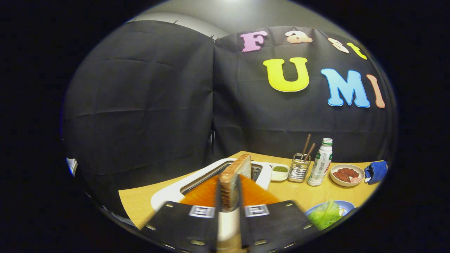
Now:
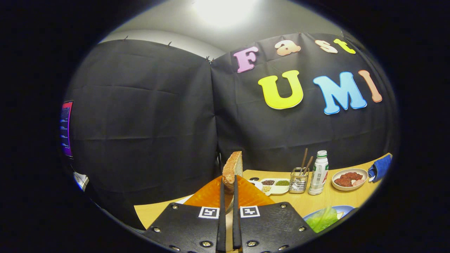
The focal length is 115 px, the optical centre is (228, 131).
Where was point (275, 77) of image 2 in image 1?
[282, 60]
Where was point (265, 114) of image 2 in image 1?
[266, 94]
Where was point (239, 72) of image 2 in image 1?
[244, 51]
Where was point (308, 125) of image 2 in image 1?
[311, 112]
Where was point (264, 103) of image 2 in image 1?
[267, 83]
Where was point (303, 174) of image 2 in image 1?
[304, 161]
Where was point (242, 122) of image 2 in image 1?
[241, 100]
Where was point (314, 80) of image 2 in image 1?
[321, 71]
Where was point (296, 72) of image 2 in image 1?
[305, 60]
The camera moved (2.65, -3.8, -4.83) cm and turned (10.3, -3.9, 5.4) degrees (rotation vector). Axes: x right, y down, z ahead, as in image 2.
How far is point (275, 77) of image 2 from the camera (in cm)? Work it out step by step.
In image 1: (282, 60)
Lens distortion: too large to triangulate
Estimated depth ~ 73.6 cm
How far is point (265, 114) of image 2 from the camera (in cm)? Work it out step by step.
In image 1: (266, 94)
Lens distortion: too large to triangulate
Estimated depth ~ 79.2 cm
